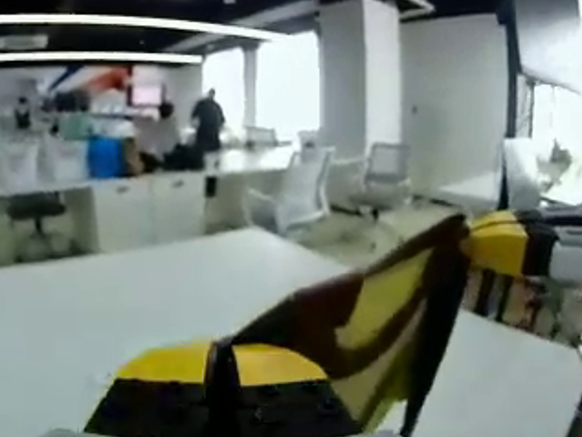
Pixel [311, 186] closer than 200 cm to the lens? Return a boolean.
false

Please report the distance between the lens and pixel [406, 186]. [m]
3.622

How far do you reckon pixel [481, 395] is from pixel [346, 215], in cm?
421.9

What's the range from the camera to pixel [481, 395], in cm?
55.3

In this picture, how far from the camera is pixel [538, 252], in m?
0.201

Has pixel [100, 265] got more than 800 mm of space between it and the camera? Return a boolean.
true

